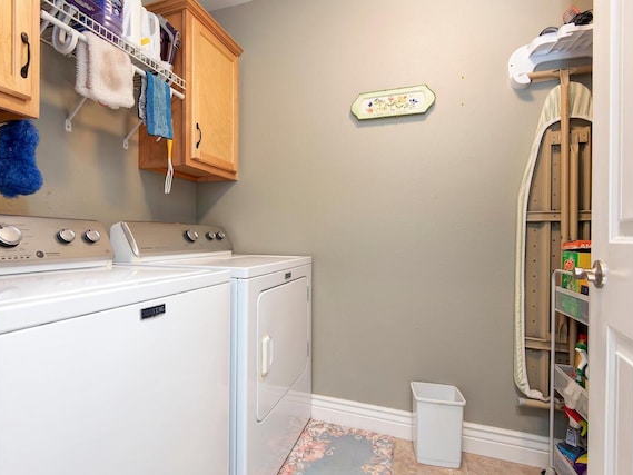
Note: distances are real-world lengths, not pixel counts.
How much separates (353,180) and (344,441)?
4.75ft

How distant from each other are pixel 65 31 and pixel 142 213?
0.89 m

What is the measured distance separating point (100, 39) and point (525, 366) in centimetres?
235

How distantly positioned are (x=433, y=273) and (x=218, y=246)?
1.26 meters

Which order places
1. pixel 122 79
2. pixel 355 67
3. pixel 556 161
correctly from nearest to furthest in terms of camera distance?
pixel 122 79 → pixel 556 161 → pixel 355 67

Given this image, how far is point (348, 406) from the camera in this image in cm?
189

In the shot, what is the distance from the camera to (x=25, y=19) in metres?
0.93

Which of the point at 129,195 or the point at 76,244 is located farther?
the point at 129,195

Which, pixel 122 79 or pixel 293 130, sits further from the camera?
pixel 293 130

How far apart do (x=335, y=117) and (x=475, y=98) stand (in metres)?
0.75

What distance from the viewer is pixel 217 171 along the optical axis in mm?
1895

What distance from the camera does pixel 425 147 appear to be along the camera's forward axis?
1.78m

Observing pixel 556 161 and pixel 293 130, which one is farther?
pixel 293 130

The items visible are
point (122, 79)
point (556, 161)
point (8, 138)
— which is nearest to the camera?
point (8, 138)

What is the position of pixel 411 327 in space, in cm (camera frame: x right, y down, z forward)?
(52, 50, 181)

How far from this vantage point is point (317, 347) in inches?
77.1

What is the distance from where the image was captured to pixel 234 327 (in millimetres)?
1187

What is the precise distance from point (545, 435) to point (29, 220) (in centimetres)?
239

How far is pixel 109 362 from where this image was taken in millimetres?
697

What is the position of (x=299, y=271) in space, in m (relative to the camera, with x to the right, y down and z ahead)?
(-0.09, 0.19, 1.74)

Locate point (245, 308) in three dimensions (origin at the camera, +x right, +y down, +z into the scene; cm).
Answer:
(-27, 27, 119)

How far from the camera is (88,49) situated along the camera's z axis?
3.77ft

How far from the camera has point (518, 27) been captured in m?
1.65
